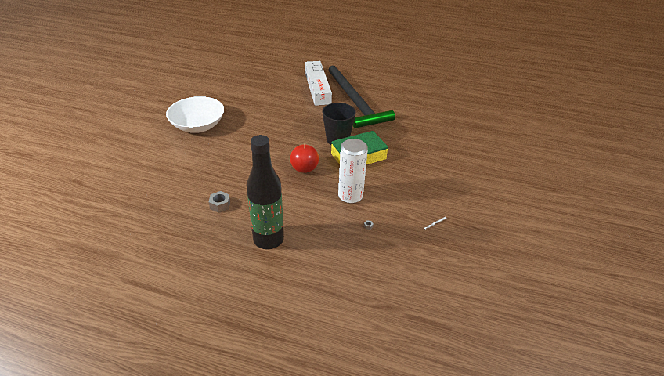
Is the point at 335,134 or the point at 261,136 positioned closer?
the point at 261,136

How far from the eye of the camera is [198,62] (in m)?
1.444

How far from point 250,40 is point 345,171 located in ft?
2.748

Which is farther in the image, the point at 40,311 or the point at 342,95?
the point at 342,95

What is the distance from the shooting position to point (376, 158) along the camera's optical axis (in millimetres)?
1090

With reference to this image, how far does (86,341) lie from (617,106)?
1.399 metres

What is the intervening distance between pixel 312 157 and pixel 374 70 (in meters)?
0.533

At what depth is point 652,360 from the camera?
74.2 centimetres

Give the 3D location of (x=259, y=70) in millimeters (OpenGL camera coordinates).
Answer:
(-218, 354, -1418)

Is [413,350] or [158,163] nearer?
[413,350]

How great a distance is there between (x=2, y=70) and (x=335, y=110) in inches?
39.60

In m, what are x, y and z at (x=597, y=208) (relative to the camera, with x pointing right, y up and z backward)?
(0.564, -0.044, -1.001)

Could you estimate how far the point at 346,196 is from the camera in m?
0.976

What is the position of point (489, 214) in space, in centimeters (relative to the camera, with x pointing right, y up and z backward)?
(32.8, -5.4, -97.9)

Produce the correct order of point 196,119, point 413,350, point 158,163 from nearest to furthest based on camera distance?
point 413,350
point 158,163
point 196,119

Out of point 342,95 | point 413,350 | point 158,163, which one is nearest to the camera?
point 413,350

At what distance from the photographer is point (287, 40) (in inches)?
62.15

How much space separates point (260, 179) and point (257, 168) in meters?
0.020

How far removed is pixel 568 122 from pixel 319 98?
0.662 m

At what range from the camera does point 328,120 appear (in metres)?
1.088

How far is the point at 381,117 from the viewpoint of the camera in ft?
3.949

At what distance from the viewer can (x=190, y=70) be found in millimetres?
1402

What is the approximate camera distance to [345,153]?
2.978ft
